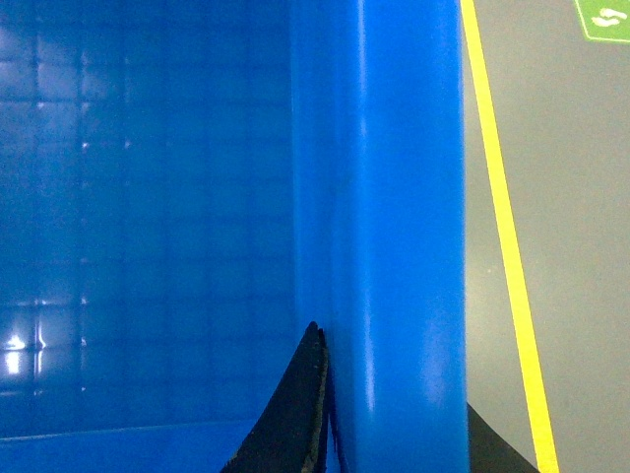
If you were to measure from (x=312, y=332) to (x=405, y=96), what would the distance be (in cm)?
5.9

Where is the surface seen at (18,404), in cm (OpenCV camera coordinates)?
(-15.8, 8.4, 20.6)

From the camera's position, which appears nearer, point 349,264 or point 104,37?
point 349,264

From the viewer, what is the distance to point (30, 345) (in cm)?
21.0

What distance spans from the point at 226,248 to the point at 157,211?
0.041m

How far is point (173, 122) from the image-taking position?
0.215 metres

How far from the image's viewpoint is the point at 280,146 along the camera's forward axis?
226mm

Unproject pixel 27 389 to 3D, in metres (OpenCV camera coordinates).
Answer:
(-0.156, 0.077, 0.210)

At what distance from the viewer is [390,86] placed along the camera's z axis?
2.46 inches

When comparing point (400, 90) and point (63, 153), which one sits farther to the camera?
point (63, 153)

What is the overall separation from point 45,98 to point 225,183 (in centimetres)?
11.5

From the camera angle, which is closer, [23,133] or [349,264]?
[349,264]

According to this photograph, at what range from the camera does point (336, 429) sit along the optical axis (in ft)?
0.263

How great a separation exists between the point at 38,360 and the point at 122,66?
167 millimetres

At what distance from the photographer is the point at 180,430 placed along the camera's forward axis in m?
0.210

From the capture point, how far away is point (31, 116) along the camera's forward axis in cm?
22.0

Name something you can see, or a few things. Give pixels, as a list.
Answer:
- green floor marker (605, 18)

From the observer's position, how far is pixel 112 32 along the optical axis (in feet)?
0.723
